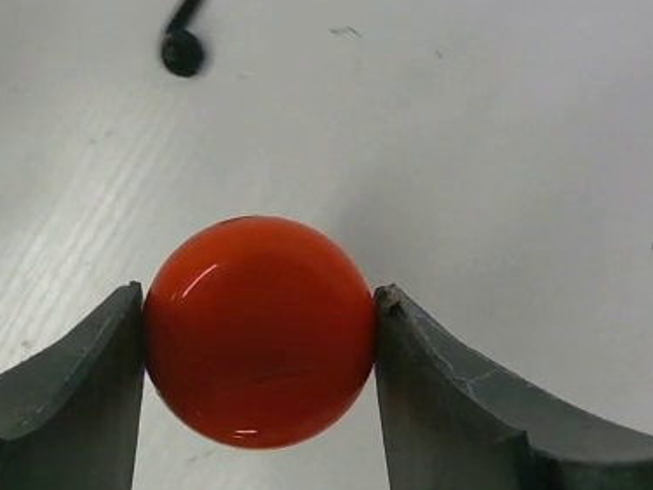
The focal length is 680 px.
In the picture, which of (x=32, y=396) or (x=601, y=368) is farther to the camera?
(x=601, y=368)

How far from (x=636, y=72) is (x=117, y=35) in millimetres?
184

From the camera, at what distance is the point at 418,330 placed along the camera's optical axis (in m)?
0.118

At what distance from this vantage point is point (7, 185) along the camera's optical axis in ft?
0.768

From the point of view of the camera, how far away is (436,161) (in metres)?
0.243

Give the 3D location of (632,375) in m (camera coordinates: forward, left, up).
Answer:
(0.250, -0.108, -0.046)

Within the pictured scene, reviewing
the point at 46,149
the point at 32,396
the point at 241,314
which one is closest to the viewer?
the point at 32,396

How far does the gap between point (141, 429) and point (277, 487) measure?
5.3 centimetres

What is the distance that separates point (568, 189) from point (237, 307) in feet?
0.515

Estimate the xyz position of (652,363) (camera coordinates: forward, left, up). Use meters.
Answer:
(0.250, -0.114, -0.042)

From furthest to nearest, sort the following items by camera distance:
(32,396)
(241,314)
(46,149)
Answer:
(46,149) > (241,314) > (32,396)

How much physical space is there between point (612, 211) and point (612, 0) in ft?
0.244

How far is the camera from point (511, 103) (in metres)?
0.244

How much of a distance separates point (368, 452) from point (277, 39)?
0.150 m

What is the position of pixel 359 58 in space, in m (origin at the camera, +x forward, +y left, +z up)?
(0.240, -0.011, 0.066)

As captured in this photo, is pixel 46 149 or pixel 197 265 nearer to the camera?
pixel 197 265

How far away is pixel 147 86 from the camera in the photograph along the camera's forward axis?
0.236 metres

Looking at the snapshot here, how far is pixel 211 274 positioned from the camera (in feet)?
0.430

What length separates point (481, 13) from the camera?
0.242 metres

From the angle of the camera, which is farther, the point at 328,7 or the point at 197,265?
the point at 328,7

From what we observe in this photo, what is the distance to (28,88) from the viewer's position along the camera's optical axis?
233 mm

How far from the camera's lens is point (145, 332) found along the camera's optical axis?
135 millimetres

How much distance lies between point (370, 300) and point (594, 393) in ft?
0.473
